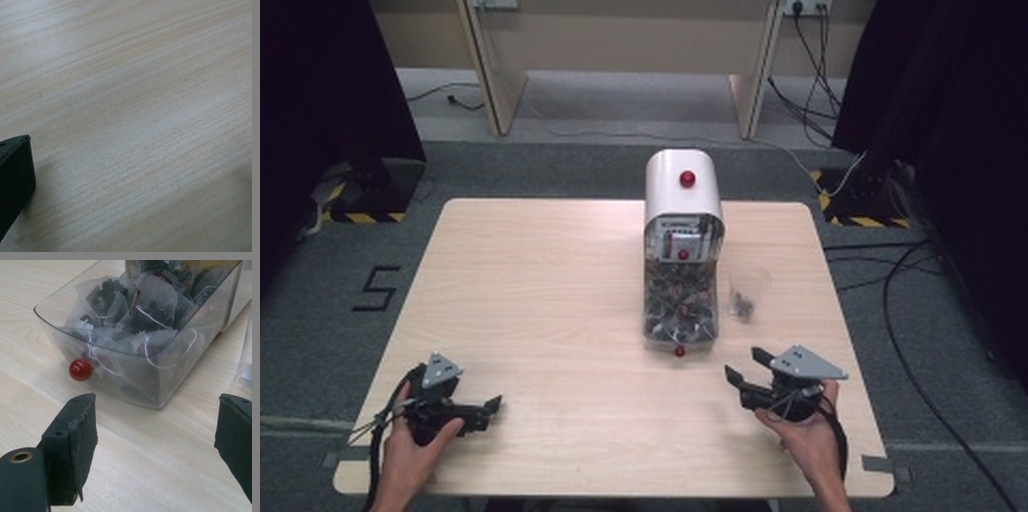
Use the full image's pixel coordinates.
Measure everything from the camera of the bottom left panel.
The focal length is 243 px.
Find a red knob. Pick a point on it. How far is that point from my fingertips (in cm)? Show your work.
Where the fingertips would meet: pixel (153, 407), depth ~ 11.2 cm
Red knob: pixel (80, 369), depth ~ 18.2 cm
Forward = object depth - fingertip depth = 18.2 - 11.2 = 7.0 cm
Right of the fingertips ~ -4.9 cm
Down from the fingertips ~ -2.4 cm
Total distance = sqrt(forward**2 + right**2 + down**2) = sqrt(7.0**2 + (-4.9)**2 + (-2.4)**2) = 8.9 cm
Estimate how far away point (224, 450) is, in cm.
9.5
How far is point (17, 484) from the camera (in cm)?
5.5
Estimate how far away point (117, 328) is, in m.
0.197
